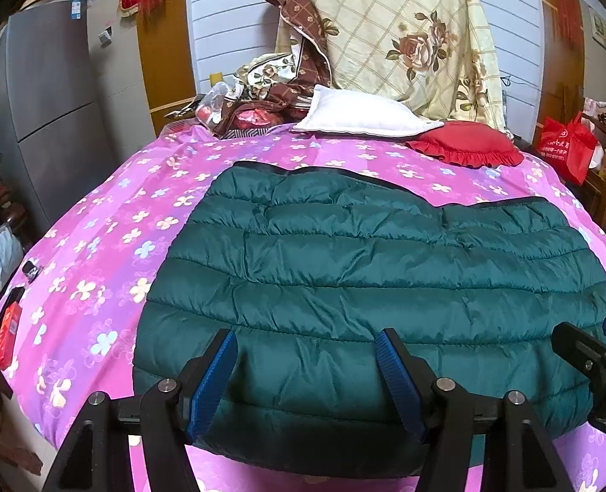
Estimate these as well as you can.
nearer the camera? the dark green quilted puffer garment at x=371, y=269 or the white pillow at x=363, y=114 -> The dark green quilted puffer garment
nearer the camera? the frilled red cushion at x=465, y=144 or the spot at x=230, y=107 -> The frilled red cushion at x=465, y=144
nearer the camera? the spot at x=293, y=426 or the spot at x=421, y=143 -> The spot at x=293, y=426
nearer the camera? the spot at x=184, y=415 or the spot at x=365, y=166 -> The spot at x=184, y=415
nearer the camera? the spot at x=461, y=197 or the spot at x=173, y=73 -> The spot at x=461, y=197
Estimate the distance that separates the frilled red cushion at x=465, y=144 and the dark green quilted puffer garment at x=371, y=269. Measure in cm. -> Roughly 62.4 cm
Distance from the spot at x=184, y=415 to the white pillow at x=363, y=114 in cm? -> Roughly 79.8 cm
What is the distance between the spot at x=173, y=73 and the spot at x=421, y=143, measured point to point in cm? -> Roughly 124.5 cm
